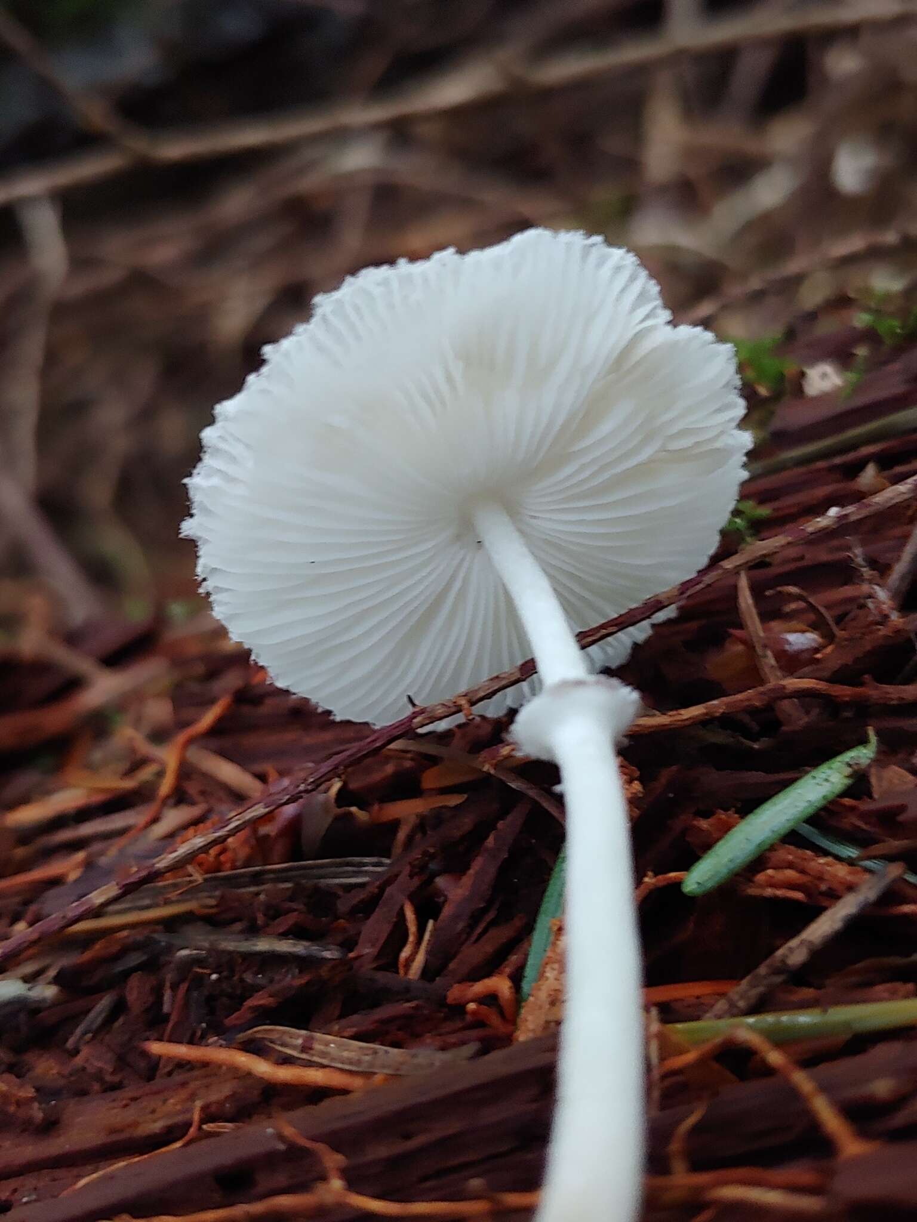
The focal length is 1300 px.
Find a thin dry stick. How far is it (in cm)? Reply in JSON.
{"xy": [261, 1067], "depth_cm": 6.8}
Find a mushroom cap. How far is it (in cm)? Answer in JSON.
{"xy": [451, 439], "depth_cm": 7.0}
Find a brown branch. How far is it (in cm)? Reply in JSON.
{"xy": [802, 946], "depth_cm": 6.4}
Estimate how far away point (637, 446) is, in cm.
7.6
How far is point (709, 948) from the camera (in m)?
0.07
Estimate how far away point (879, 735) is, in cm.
7.2
